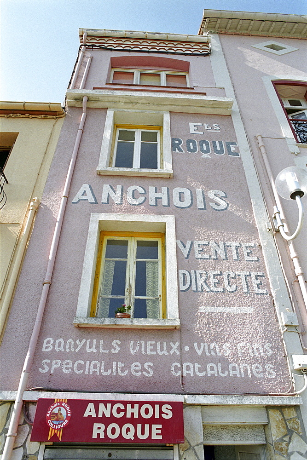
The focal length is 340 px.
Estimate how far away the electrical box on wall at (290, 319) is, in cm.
527.0
